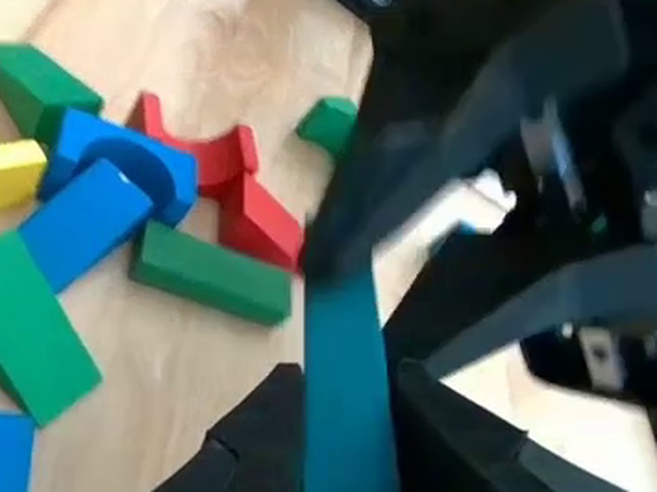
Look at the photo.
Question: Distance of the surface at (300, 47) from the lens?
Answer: 18.0 in

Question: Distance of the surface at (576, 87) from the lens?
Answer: 5.1 in

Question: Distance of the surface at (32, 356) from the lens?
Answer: 7.7 in

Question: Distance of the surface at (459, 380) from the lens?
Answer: 13.9 in

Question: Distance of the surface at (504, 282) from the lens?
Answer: 6.0 in

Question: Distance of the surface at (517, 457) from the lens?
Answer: 2.8 in

